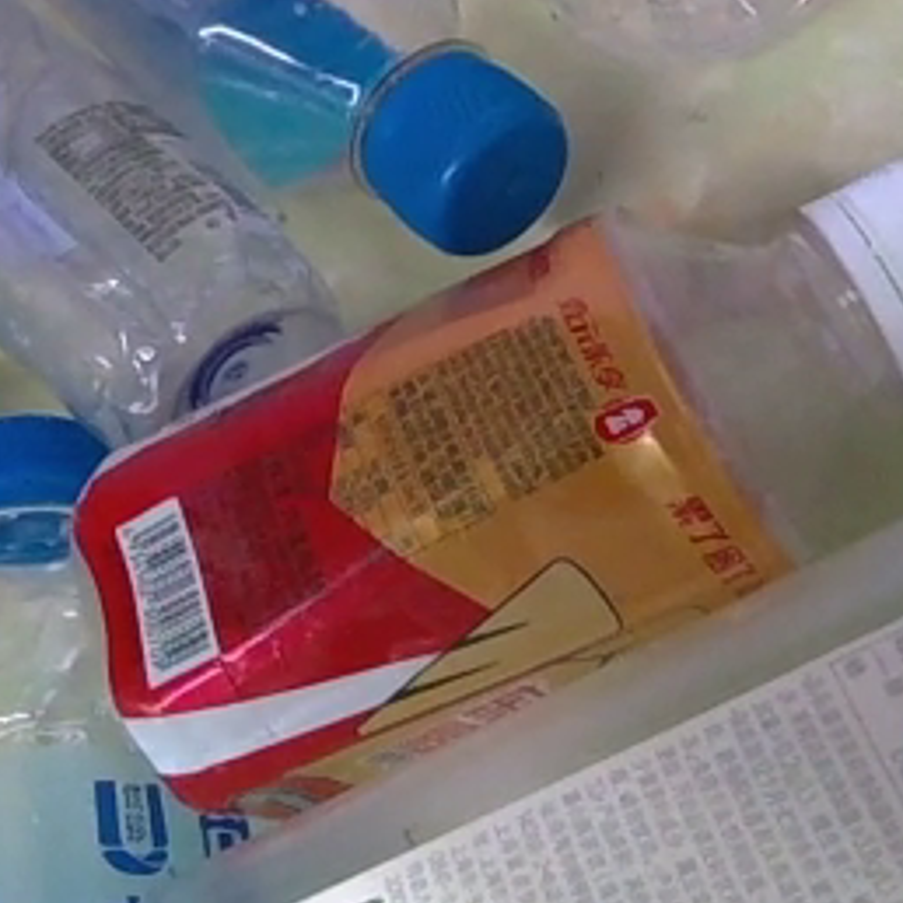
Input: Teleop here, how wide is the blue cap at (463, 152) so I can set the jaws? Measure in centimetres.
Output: Probably around 3.3 cm.
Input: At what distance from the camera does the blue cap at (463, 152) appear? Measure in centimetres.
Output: It's roughly 21.4 cm from the lens.
